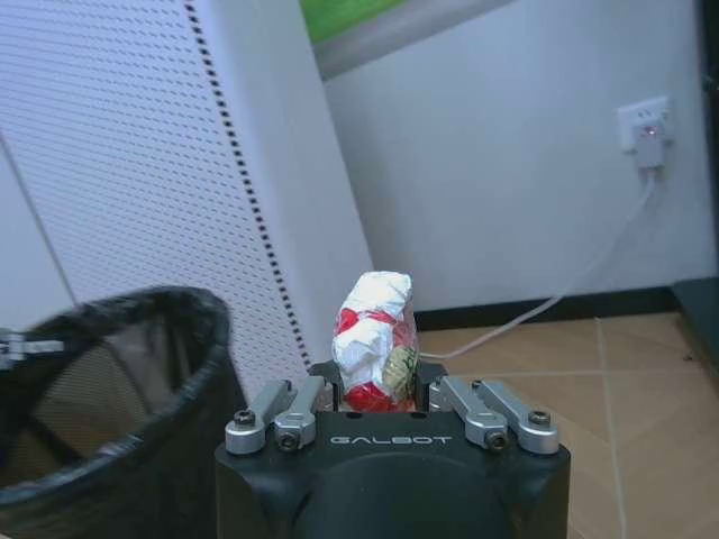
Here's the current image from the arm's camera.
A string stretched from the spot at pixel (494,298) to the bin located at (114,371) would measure 86.8 cm.
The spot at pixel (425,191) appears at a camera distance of 106.7 cm.
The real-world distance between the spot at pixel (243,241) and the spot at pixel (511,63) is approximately 66.7 cm.
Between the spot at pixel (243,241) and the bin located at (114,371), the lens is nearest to the bin located at (114,371).
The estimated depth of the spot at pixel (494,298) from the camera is 108.1 cm.
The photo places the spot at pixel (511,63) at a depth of 89.8 cm.
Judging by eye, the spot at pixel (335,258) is 77.5 cm from the camera.
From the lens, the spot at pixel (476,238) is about 105.1 cm away.
